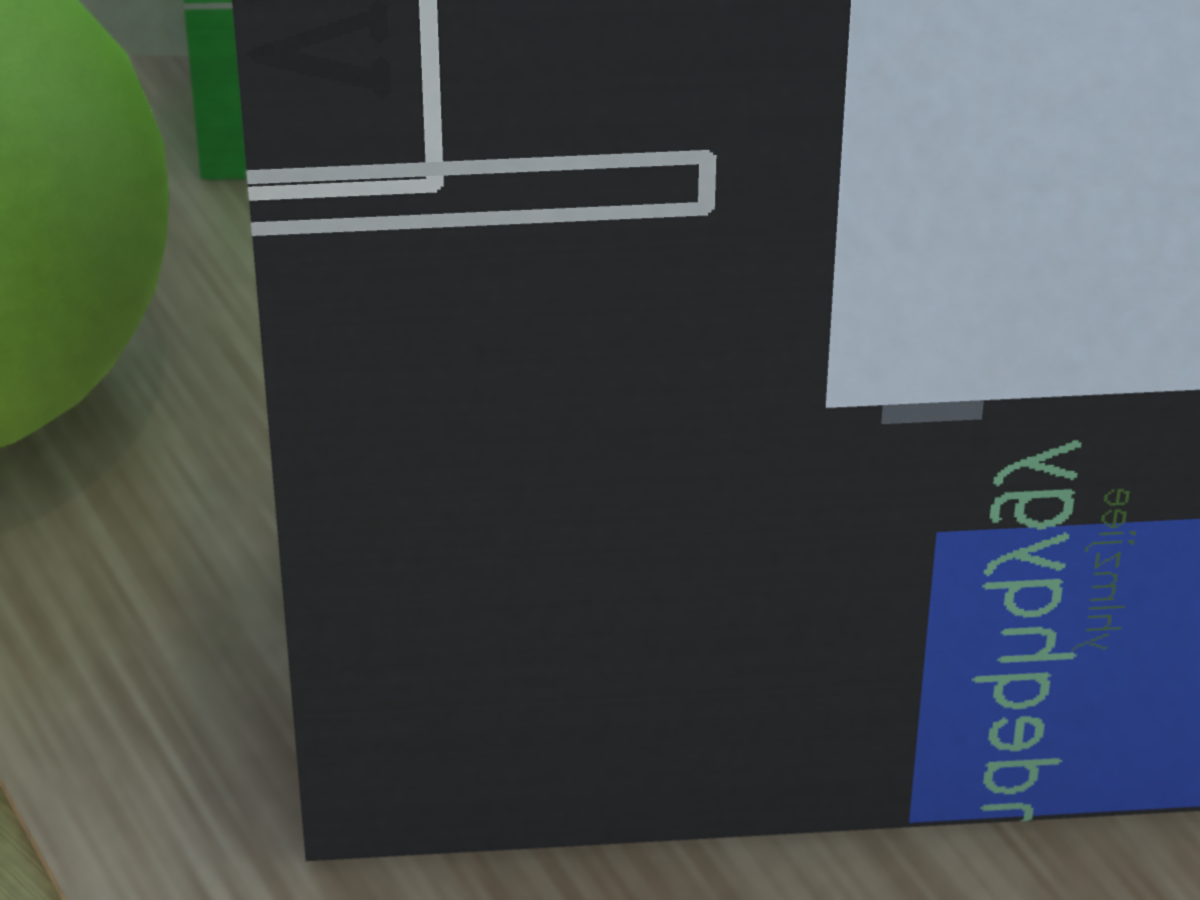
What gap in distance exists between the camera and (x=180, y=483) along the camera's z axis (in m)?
0.492

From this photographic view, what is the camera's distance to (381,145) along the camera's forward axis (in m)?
0.360

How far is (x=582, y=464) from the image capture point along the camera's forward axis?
1.288 ft

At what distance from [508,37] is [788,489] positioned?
75 mm

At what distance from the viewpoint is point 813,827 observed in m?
0.439

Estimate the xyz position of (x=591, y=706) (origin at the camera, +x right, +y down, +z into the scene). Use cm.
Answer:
(-0.1, 3.3, 42.0)

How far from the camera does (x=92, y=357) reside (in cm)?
47.3

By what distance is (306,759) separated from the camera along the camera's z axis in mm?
423

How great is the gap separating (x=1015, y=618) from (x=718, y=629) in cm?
3.8

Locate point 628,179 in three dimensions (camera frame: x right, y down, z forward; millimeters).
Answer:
(3, -30, 365)

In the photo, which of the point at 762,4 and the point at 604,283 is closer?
the point at 762,4

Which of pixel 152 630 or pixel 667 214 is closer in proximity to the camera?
pixel 667 214

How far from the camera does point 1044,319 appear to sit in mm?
383

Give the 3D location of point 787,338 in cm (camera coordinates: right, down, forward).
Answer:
(2.2, -1.3, 38.2)

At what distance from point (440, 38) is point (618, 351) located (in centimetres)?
4.8

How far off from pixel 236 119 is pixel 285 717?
124 mm

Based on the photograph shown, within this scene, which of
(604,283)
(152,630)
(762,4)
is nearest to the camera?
(762,4)

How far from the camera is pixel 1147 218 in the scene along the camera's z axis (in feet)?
1.229

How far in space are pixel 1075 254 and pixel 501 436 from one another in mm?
70

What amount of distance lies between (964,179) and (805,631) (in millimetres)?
71

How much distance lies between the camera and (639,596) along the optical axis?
16.06 inches

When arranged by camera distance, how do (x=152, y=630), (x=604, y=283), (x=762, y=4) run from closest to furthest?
(x=762, y=4)
(x=604, y=283)
(x=152, y=630)
